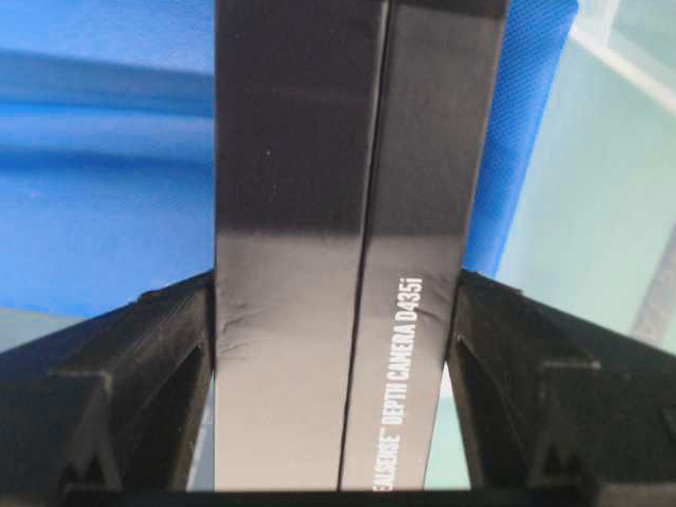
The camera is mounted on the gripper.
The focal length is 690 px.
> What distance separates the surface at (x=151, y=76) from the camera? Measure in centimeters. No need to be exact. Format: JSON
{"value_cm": 23}
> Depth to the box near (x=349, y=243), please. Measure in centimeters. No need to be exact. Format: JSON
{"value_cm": 14}
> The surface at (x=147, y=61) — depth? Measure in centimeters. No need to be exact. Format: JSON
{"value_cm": 22}
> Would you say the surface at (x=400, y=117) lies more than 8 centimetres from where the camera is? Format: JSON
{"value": true}
